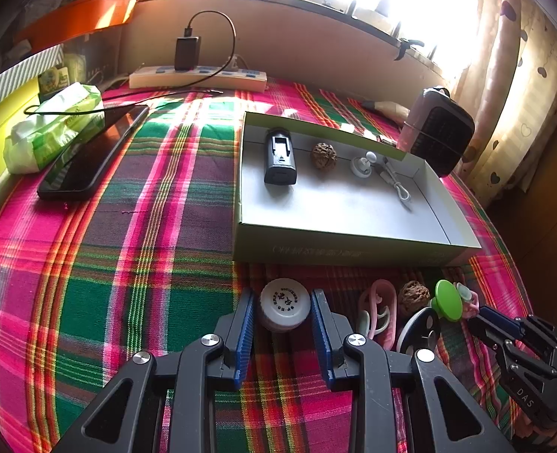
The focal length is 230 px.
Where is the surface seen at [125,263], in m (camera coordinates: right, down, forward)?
(-0.096, 0.022, 0.119)

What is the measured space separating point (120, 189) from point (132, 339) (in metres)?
0.119

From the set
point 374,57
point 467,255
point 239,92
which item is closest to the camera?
point 467,255

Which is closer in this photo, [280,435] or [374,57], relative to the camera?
[280,435]

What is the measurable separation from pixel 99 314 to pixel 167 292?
4.6 cm

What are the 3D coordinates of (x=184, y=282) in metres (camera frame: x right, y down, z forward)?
(-0.054, 0.032, 0.123)

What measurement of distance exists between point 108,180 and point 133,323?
0.128 m

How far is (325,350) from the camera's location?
7.3 centimetres

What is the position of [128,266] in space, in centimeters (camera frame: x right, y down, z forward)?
(-9.3, 2.3, 11.8)

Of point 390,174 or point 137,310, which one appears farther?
point 390,174

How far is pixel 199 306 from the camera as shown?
11.7cm

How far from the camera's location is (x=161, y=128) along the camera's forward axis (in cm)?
21.8

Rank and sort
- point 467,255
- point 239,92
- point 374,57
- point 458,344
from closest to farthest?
point 458,344 → point 467,255 → point 239,92 → point 374,57

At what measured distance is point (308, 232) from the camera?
0.397ft

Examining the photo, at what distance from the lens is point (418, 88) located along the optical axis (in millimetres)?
491

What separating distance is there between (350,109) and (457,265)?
37.9 cm

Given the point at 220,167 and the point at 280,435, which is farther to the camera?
the point at 220,167

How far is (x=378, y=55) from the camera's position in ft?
1.418

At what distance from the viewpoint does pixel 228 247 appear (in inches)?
5.73

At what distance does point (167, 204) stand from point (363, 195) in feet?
0.584

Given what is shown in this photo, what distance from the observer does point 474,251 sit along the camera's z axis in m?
0.170

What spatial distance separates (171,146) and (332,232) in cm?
17.4

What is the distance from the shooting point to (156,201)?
0.505ft
